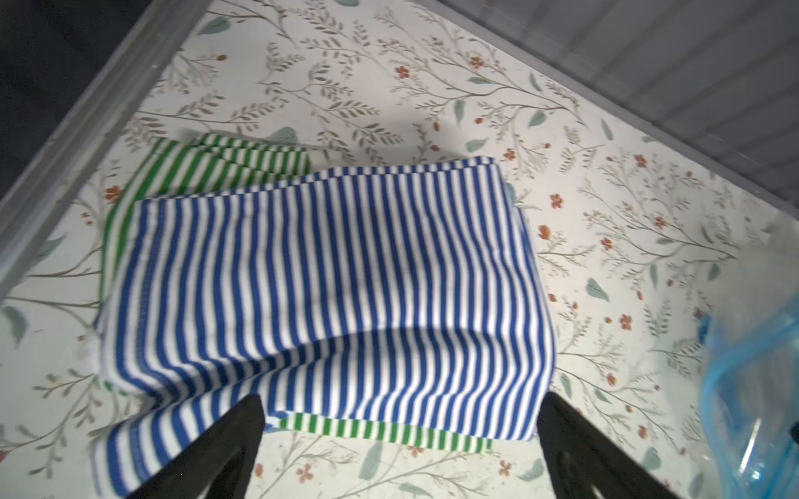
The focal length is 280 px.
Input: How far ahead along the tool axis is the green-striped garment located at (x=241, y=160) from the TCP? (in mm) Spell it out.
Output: one hundred sixty-seven millimetres
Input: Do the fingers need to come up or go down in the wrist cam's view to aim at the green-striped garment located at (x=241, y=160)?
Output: up
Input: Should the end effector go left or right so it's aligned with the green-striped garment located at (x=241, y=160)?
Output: left
